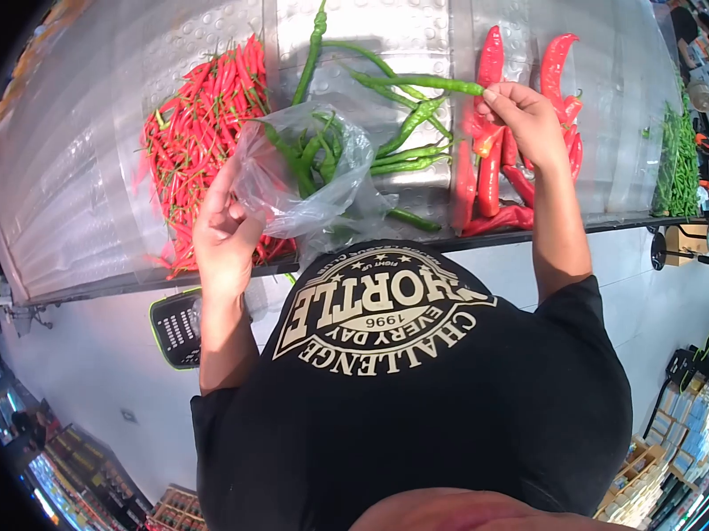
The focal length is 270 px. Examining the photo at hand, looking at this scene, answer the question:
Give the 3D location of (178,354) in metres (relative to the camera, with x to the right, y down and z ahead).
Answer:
(-0.930, 0.461, 1.154)

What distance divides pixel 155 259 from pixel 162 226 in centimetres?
11.7

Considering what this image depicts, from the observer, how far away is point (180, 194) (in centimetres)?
44.3

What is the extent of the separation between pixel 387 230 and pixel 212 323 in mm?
362

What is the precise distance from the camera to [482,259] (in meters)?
1.53

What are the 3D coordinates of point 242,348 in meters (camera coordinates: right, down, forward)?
(-0.156, 0.114, 0.341)

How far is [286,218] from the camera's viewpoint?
0.30m

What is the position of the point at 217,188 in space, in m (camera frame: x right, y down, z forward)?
(-0.147, -0.081, 0.258)

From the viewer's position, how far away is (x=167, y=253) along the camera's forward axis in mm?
549

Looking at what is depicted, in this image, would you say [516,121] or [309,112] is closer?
[516,121]

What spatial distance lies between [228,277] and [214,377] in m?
0.17

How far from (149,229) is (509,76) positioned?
826 millimetres

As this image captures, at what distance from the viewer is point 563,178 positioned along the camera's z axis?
24.6 cm

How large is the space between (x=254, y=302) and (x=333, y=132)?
1251 millimetres

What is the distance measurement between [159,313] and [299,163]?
1224 mm

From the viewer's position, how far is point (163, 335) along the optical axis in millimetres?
1127

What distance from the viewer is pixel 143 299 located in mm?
1422

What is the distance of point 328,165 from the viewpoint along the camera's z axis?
0.40m

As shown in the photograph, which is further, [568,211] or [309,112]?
[309,112]

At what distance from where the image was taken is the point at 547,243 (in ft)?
1.00
